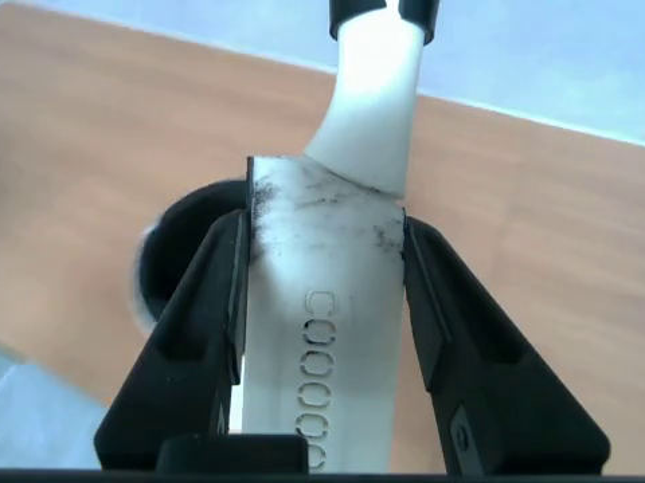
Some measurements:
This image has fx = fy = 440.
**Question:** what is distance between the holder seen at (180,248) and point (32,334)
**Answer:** About 0.307 metres.

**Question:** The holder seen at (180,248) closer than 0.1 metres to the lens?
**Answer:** No.

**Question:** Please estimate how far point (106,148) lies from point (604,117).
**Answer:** About 0.738 metres.

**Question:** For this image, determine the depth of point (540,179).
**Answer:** About 0.608 metres.

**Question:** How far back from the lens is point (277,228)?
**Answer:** About 0.125 metres.

